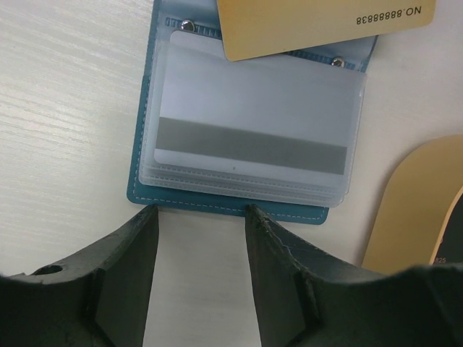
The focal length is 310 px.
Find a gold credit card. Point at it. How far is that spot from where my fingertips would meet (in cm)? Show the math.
Where the fingertips would meet: at (200, 209), depth ≈ 15.0 cm
Gold credit card: at (270, 27), depth ≈ 12.4 cm
Forward = object depth − fingertip depth = 12.4 − 15.0 = -2.6 cm
Right of the fingertips ≈ 2.8 cm
Down from the fingertips ≈ -7.6 cm
Straight-line distance = √(forward² + right² + down²) = √((-2.6)² + 2.8² + (-7.6)²) = 8.5 cm
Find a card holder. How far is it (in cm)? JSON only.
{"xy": [249, 122], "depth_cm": 13.0}
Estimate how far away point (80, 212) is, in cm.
14.6
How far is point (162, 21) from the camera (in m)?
0.124
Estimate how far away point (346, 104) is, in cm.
13.8
